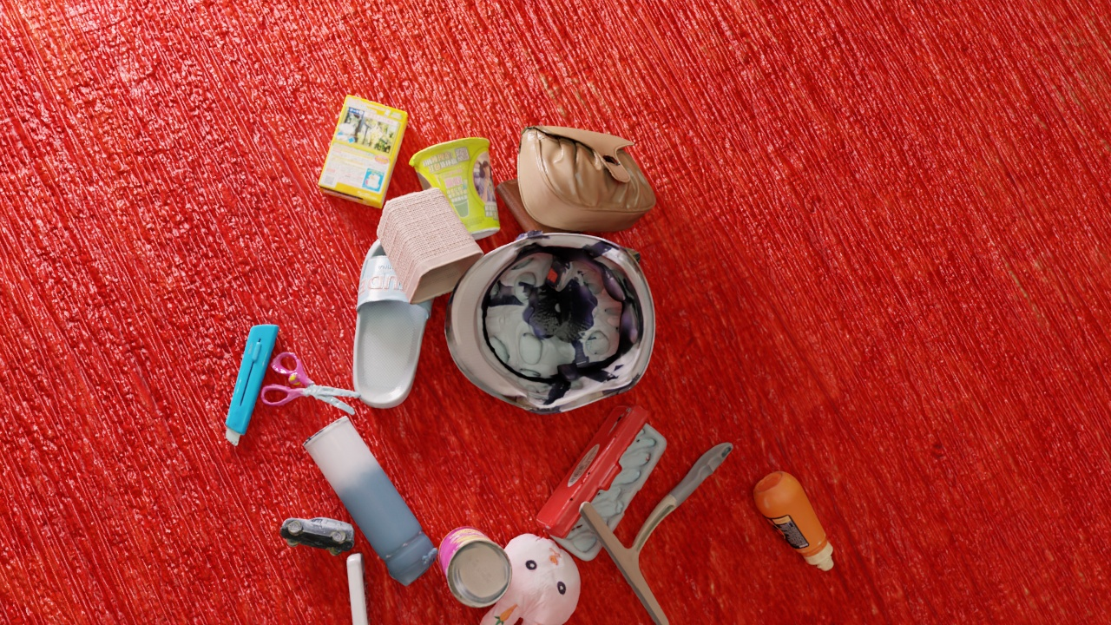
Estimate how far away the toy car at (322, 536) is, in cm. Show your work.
Edges: (281, 526), (354, 542)
True size across the line of sight ~ 9.3 cm
Apparent size = sqrt((354 - 281)**2 + (542 - 526)**2) = 75 px
Focal length ~ 800 px
Distance from the camera = focal length * true size / apparent size = 800 * 9.3 / 75 = 99.2 cm
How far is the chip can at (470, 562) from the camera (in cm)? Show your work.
Edges: (474, 528), (474, 607)
True size across the line of sight ~ 9.2 cm
Apparent size = 607 - 528 = 79 px
Distance from the camera = focal length * true size / apparent size = 800 * 9.2 / 79 = 93.2 cm
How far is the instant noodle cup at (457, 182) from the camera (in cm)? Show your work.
Edges: (462, 138), (475, 239)
True size across the line of sight ~ 13.7 cm
Apparent size = sqrt((475 - 462)**2 + (239 - 138)**2) = 102 px
Distance from the camera = focal length * true size / apparent size = 800 * 13.7 / 102 = 107.5 cm
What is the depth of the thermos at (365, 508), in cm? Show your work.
Edges: (324, 427), (422, 573)
True size across the line of sight ~ 22.1 cm
Apparent size = sqrt((422 - 324)**2 + (573 - 427)**2) = 176 px
Distance from the camera = focal length * true size / apparent size = 800 * 22.1 / 176 = 100.5 cm
